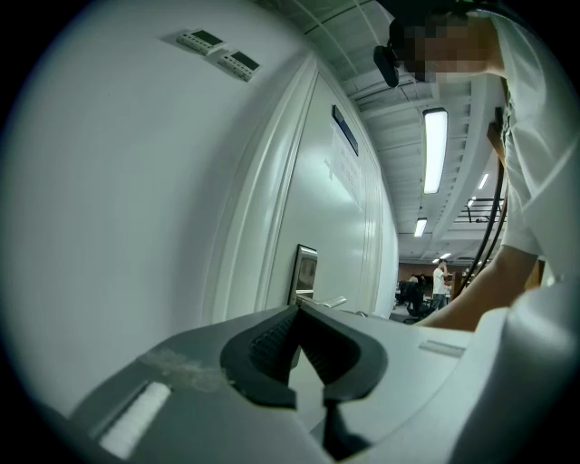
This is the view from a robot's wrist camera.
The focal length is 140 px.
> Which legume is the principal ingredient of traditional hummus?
Chickpeas
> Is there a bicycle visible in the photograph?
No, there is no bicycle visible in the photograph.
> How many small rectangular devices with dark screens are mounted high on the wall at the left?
There are two such devices mounted on the wall.
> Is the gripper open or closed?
Closed at the tips
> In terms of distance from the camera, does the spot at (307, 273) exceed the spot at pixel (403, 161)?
no
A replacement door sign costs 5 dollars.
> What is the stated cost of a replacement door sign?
The stated cost of a replacement door sign is 5 dollars.
